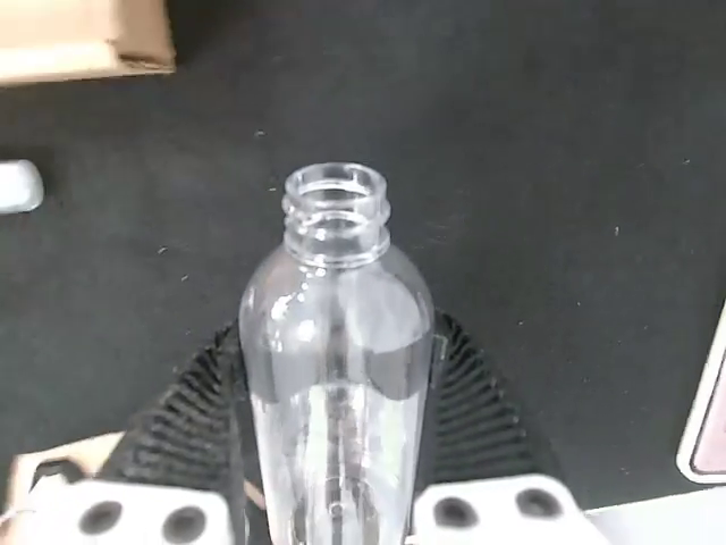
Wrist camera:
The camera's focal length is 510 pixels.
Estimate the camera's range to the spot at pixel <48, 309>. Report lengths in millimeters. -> Depth: 209 mm.
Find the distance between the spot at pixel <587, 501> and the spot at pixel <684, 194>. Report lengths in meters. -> Around 0.154 m, point to point.
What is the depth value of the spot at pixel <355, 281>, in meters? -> It's roughly 0.106 m from the lens.
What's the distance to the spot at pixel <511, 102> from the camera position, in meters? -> Somewhere near 0.191 m.
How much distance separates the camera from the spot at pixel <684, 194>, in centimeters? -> 20.5 cm or so.
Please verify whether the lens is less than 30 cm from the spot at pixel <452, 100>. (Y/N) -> Y.
